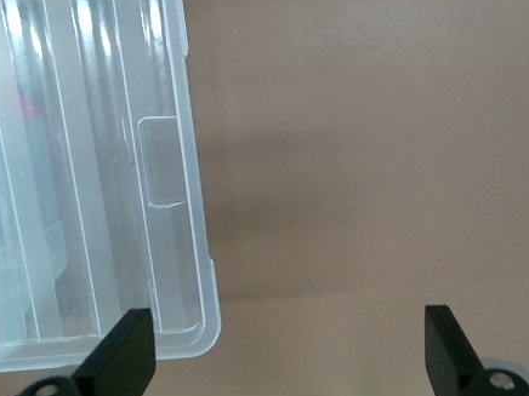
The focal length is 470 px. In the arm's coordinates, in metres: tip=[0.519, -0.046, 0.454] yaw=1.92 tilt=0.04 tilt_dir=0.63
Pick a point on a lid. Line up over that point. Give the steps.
Lid: at (63, 156)
Spot straight below the gripper: (305, 138)
Offset right in the picture ≈ -0.237 m
Offset up in the picture ≈ 0.003 m
Picture right, in the arm's axes = (cos(yaw), sin(yaw)) = (cos(1.92), sin(1.92)) = (-0.342, 0.940)
Picture up, in the arm's axes = (-sin(yaw), cos(yaw)) = (-0.940, -0.342)
Move = offset right × picture right + offset up × picture up = -0.237 × (-0.342, 0.940) + 0.003 × (-0.940, -0.342) = (0.078, -0.224) m
Goal = tip + move = (0.519, -0.046) + (0.078, -0.224) = (0.597, -0.270) m
Distance to move = √(0.078² + (-0.224)²) = 0.237 m
Already lined up (within 0.02 m)? 0.237 ≥ 0.02, so no
